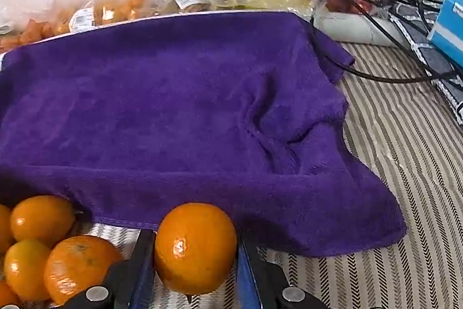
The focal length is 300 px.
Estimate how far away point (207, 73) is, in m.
0.25
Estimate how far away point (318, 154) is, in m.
0.13
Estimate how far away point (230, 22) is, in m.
0.26
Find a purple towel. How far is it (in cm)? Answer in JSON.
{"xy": [160, 107], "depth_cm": 22.8}
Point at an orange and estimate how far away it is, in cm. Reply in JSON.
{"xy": [195, 247], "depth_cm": 9.8}
